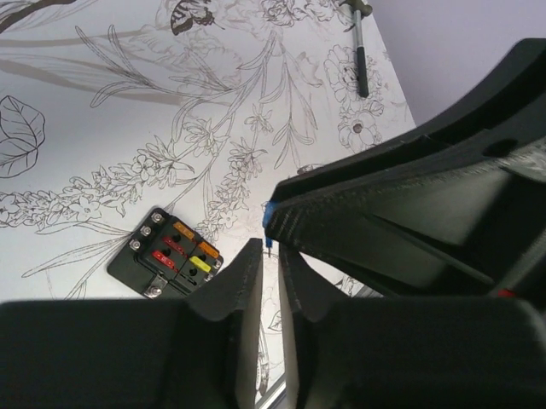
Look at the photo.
Question: Tell me how far into the scene the blue fuse near (269, 216) sits, measured from the camera.
Answer: approx. 131 millimetres

Question: In three-dimensional space, how far apart are pixel (167, 13) and the blue fuse near (269, 216)?
Answer: approx. 310 millimetres

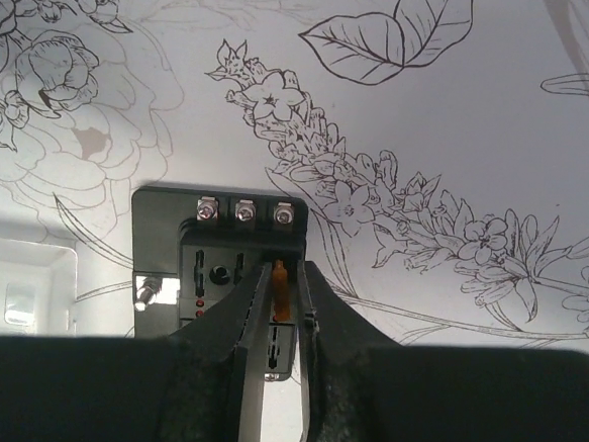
Question: Tell me how far into the scene the fuse box near (189, 266) sits, measured from the camera.
Answer: approx. 150 millimetres

Question: In three-dimensional space, how far apart are the fuse box near (189, 266) and the small orange fuse near (281, 286)?
Answer: approx. 36 millimetres

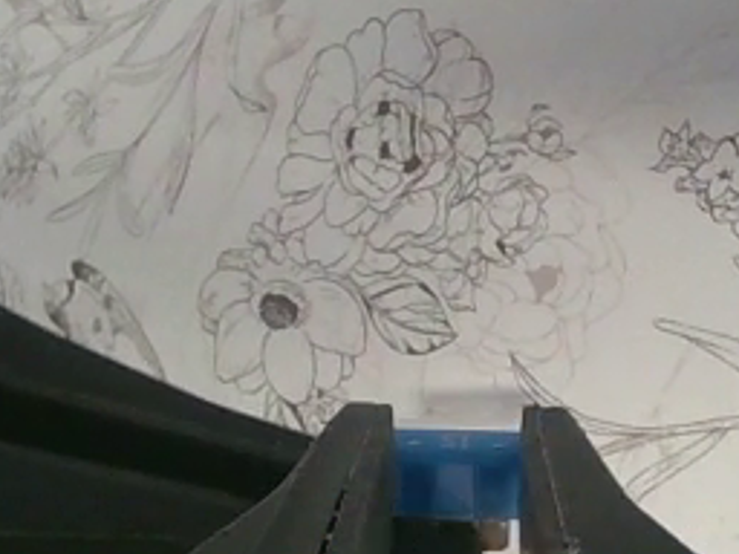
Question: Tell me how far into the scene the small blue fuse near (454, 468) sits, measured from the camera.
Answer: approx. 141 millimetres

Question: In three-dimensional space, how far apart are the small blue fuse near (454, 468) and pixel (50, 497)?
Answer: approx. 49 millimetres

